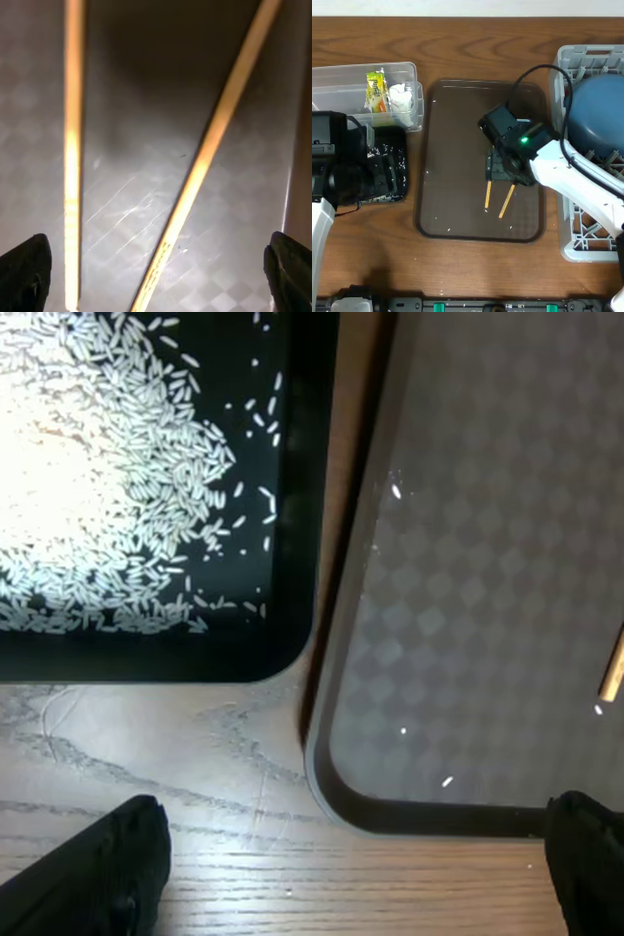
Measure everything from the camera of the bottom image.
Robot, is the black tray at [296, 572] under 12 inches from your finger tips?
Yes
